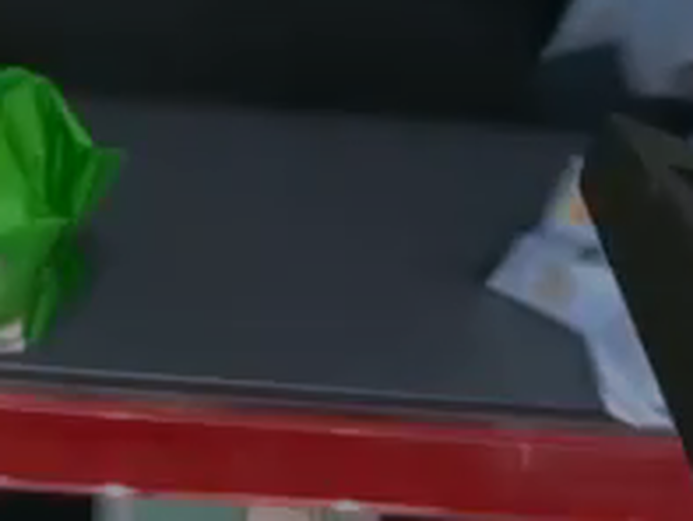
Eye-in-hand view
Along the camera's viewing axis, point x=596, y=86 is 54.0 cm out.
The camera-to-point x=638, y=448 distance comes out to 44.5 cm.
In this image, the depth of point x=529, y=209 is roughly 48.9 cm.
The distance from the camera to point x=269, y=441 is 42.1 cm.
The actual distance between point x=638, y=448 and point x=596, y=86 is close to 17.0 cm.
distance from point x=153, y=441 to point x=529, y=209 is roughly 17.8 cm
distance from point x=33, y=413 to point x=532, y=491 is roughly 18.0 cm
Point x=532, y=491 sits 44.8 cm from the camera.
